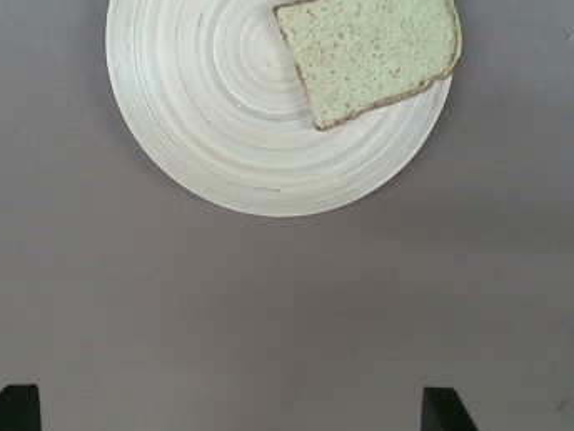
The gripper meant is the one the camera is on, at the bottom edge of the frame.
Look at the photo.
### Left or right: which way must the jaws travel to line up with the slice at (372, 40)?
Right

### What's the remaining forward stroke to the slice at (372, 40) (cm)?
40.1 centimetres

